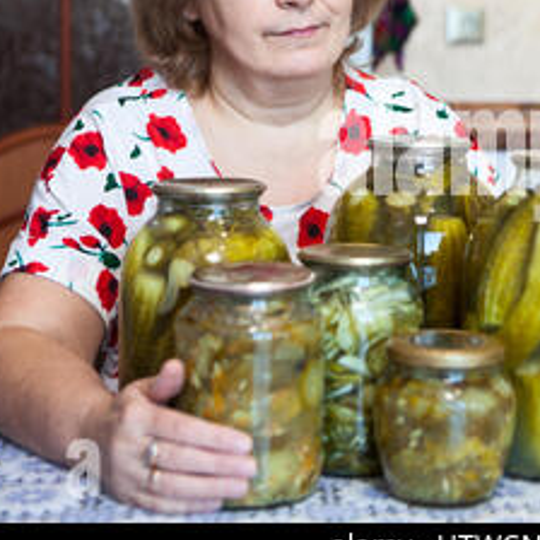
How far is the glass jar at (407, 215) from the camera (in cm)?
89.9
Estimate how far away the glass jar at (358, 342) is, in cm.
79.6
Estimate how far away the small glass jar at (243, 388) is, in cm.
73.3
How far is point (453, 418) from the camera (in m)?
0.739
